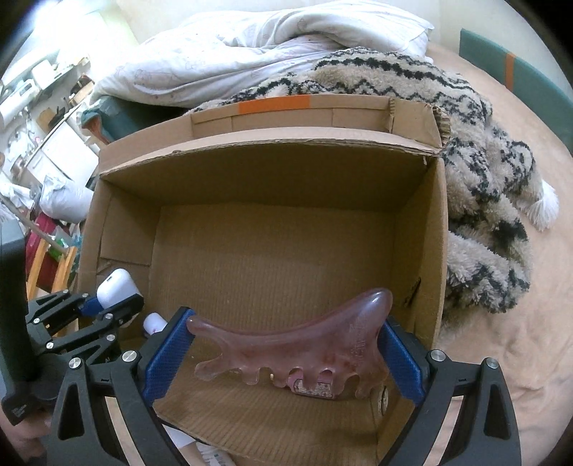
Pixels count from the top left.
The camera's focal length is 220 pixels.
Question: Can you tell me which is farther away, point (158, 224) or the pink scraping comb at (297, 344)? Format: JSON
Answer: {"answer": "point (158, 224)"}

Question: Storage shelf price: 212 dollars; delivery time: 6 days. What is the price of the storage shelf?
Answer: The storage shelf costs 212 dollars.

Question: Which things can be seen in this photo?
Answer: Cardboard box, gripper, pinkish object, fluffy patterned blanket, white bedding

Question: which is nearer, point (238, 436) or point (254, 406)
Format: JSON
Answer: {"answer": "point (238, 436)"}

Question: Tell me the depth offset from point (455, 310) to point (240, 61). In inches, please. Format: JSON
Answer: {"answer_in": 7.4}

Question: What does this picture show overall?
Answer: A gripper with blue pads holds a translucent pinkish object over an open cardboard box, with bedding and a cluttered area behind it.

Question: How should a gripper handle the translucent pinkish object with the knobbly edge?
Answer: Hold it gently but firmly by its ends, without squeezing too hard, and keep it steady while moving it.

